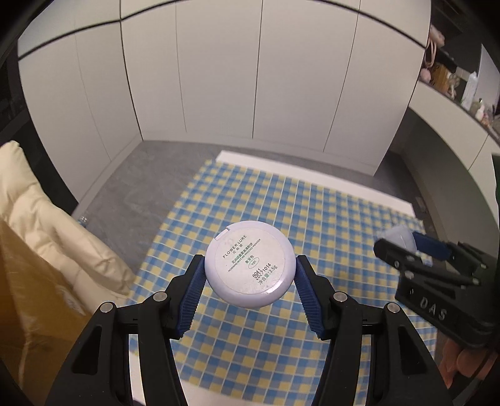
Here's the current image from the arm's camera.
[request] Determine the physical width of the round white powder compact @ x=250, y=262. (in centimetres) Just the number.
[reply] 5.4
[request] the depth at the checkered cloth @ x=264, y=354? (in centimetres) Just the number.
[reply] 20.4
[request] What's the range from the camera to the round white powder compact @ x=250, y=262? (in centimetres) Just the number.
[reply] 10.7
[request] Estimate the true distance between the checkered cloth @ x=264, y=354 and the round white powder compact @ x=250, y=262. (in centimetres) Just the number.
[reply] 19.0
